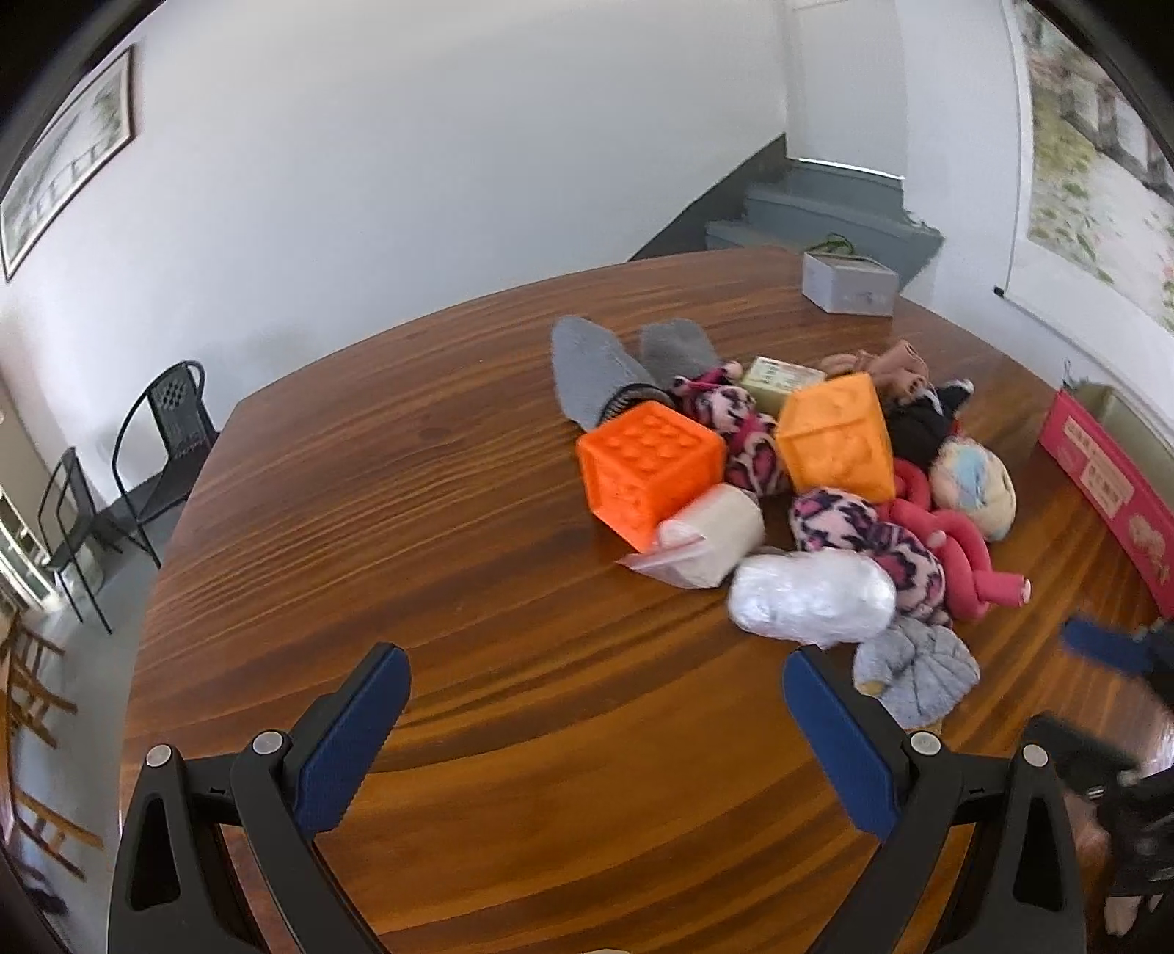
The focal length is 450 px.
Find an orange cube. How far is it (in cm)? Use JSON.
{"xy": [650, 470], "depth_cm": 20.0}
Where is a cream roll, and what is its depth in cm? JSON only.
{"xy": [715, 535], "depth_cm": 18.7}
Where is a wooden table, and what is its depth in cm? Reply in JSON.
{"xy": [439, 514], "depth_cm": 27.2}
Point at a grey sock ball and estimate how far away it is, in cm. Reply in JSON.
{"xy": [916, 672], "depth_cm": 13.2}
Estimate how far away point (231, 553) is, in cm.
27.3
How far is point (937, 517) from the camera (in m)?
0.183
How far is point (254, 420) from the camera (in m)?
0.441
